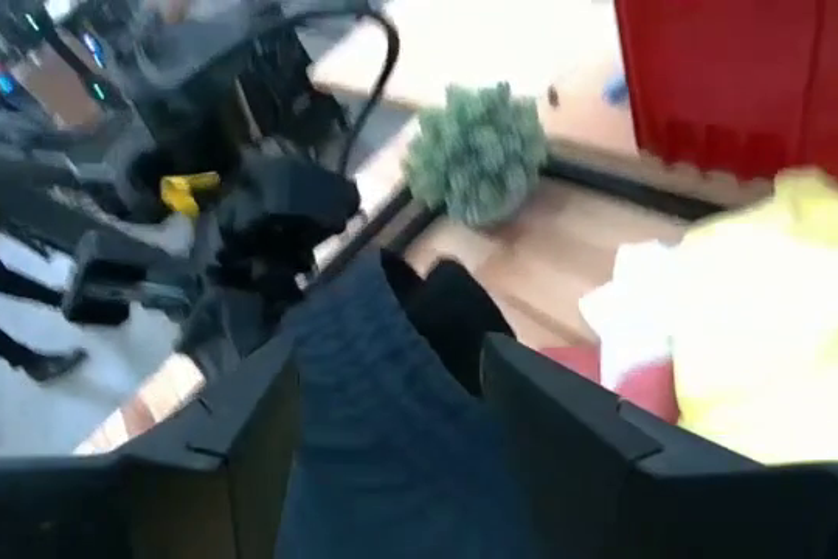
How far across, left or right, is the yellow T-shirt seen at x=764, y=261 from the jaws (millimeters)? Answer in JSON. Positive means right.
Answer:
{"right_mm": 249}
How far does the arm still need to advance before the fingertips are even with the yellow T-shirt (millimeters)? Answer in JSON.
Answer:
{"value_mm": 203}
